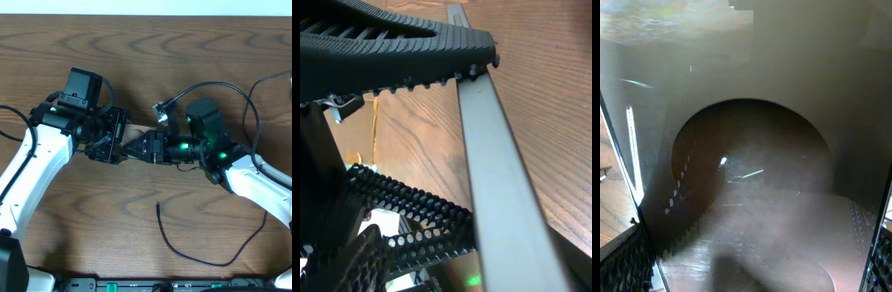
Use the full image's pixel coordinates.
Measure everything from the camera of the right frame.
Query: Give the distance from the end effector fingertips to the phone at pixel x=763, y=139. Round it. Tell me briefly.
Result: Something like 0.04 m.
